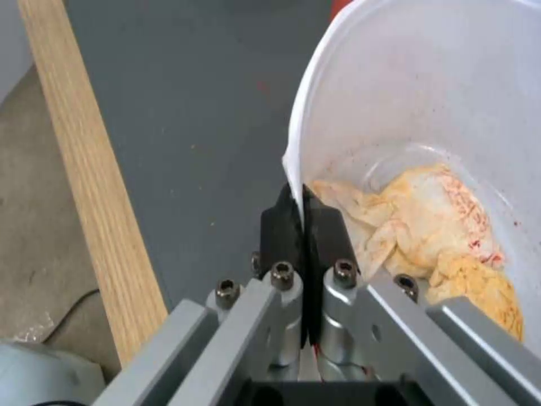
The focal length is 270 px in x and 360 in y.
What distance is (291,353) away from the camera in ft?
0.311

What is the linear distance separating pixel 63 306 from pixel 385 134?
1.092 metres

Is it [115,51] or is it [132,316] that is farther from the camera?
[115,51]

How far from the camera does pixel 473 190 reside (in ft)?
0.622

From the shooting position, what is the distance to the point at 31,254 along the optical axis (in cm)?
94.8

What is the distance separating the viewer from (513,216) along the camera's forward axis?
0.181 meters

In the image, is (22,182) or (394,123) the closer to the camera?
(394,123)

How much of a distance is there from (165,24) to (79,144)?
109 millimetres

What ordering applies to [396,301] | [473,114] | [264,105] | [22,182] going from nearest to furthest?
[396,301] < [473,114] < [264,105] < [22,182]

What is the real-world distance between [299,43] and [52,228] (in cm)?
110.9

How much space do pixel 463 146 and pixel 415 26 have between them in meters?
0.077

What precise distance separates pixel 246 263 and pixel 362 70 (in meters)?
0.120

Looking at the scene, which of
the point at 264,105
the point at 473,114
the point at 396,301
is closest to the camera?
the point at 396,301

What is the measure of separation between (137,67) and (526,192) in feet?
0.979

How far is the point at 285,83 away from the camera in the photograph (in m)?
0.237

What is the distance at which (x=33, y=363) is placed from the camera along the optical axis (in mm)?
619

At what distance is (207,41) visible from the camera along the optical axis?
0.807ft

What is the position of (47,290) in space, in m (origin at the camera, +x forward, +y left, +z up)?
(0.916, 0.757, -0.225)

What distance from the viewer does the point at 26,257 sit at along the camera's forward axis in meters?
0.944

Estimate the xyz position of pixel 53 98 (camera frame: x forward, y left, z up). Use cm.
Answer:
(22.5, 18.1, 6.4)

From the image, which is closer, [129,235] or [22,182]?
[129,235]

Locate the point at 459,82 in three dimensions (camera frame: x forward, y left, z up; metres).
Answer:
(0.168, -0.117, 0.056)

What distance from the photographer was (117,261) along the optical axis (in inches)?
7.45
